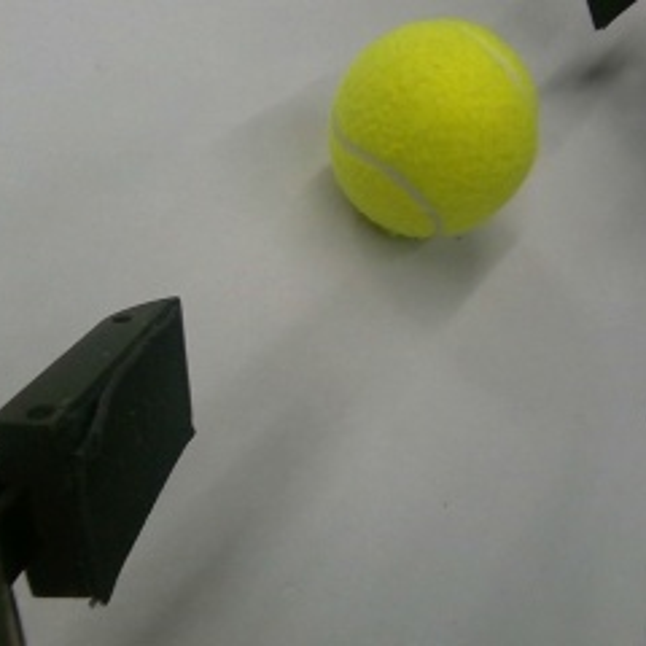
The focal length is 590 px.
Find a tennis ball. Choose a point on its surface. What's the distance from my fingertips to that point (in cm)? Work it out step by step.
Where the fingertips would meet: at (413, 333), depth: about 11.2 cm
Tennis ball: at (434, 135), depth: about 15.8 cm
Ahead = object depth - fingertip depth = 15.8 - 11.2 = 4.6 cm
Right of the fingertips: about 1.0 cm
Down from the fingertips: about -5.3 cm
Straight-line distance = sqrt(ahead^2 + right^2 + down^2) = sqrt(4.6^2 + 1.0^2 + (-5.3)^2) = 7.1 cm
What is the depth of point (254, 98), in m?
0.219
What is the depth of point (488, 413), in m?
0.185
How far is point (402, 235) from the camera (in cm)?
20.9
